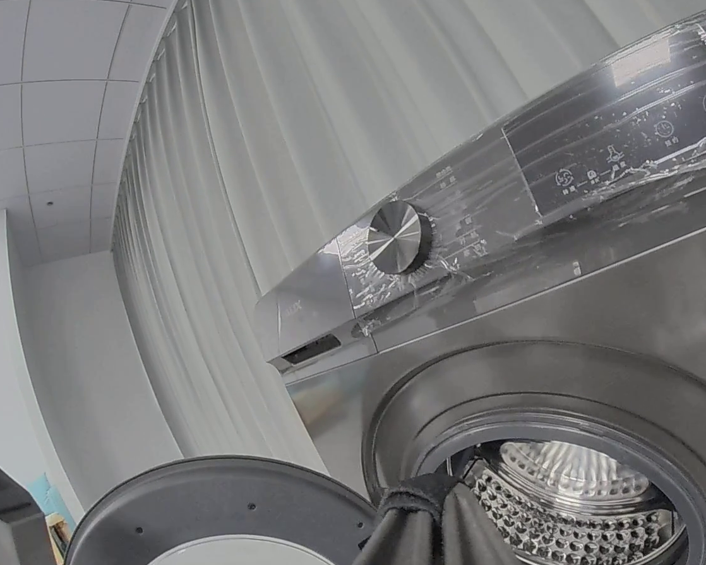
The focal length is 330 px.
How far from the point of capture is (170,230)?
1926 mm

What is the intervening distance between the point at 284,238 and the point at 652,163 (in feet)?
3.389

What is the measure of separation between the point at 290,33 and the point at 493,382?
47.80 inches

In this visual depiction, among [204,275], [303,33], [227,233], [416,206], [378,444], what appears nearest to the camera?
[416,206]

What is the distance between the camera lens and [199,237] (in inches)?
62.02

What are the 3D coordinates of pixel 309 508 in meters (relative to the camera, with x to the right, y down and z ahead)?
(-0.061, 0.257, 0.332)

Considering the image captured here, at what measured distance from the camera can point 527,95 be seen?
54.3 centimetres

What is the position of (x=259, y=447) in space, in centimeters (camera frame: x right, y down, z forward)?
(-51.1, 83.4, 158.9)

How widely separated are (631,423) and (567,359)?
2.91 inches

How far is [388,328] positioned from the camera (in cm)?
30.2

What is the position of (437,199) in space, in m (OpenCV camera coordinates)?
(0.064, -0.066, 0.247)

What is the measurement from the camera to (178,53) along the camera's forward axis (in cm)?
164.5

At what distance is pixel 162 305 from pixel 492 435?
2599 mm

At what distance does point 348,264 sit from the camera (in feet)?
1.072

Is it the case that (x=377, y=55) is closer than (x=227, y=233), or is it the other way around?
(x=377, y=55)

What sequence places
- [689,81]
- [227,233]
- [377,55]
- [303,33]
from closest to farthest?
[689,81]
[377,55]
[303,33]
[227,233]

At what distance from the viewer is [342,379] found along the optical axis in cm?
36.9

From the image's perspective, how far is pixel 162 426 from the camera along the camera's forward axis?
10.635 ft

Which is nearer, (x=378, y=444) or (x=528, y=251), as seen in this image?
(x=528, y=251)

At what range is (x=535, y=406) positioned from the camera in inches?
8.88

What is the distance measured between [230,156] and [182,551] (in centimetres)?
128.3

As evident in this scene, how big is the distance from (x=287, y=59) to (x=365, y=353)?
3.511 ft

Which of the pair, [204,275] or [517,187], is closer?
[517,187]
